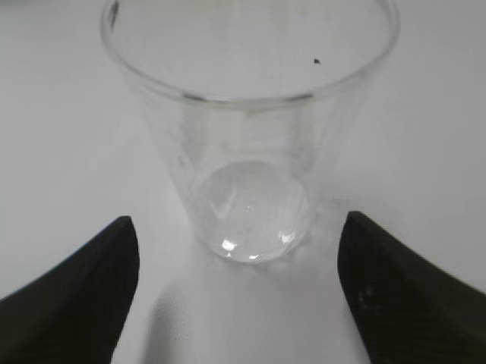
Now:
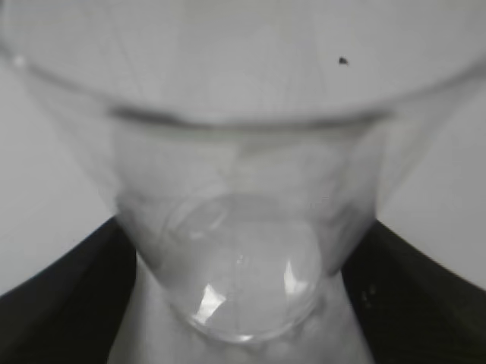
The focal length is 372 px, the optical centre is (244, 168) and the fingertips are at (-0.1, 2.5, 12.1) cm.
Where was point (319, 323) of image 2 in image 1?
[306, 250]
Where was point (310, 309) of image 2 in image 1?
[299, 239]
